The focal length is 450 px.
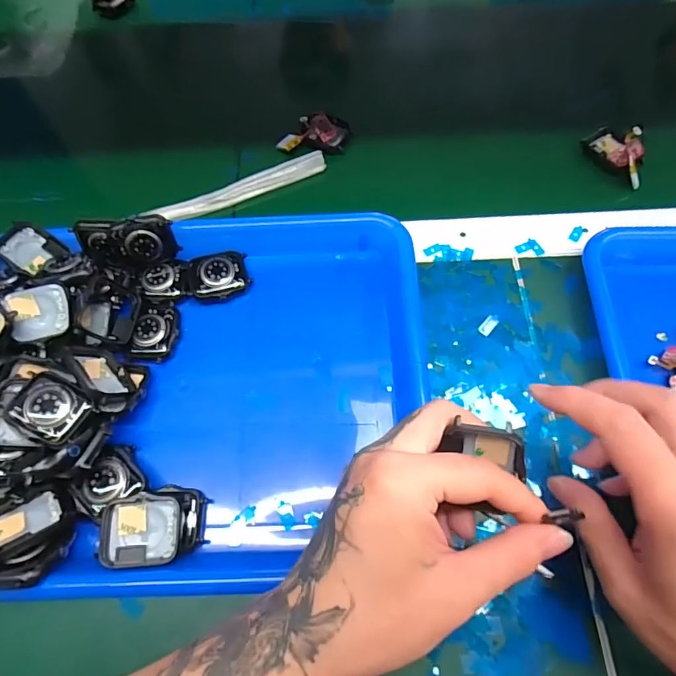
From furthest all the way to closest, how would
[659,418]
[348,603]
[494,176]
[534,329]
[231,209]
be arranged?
[494,176] → [231,209] → [534,329] → [659,418] → [348,603]

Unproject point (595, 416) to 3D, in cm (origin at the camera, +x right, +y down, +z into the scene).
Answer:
(11.6, 3.5, 20.1)

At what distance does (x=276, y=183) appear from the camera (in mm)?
392

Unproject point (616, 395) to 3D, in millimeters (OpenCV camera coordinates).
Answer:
(143, 29, 229)

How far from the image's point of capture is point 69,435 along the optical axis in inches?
10.45

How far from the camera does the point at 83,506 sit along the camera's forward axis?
0.868 feet

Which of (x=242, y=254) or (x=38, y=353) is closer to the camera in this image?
(x=38, y=353)

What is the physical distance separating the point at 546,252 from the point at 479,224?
0.057 meters

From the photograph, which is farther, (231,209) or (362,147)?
(362,147)

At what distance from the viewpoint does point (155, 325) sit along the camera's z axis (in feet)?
1.053

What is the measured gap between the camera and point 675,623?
0.594ft

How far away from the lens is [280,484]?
286 millimetres

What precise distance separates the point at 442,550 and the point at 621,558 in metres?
0.093

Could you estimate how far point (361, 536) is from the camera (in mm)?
174

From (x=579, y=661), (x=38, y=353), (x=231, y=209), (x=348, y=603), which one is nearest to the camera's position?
(x=348, y=603)

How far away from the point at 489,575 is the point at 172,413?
0.721ft

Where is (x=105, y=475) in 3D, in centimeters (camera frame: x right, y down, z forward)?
(-14.1, 8.4, 27.0)

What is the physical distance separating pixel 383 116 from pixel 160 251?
54.8cm

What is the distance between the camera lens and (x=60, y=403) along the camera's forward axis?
27.0 centimetres

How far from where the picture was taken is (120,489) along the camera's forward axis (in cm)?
26.6

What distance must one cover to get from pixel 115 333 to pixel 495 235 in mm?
299

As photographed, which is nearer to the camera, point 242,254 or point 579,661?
point 579,661

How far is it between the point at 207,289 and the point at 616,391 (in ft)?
0.880
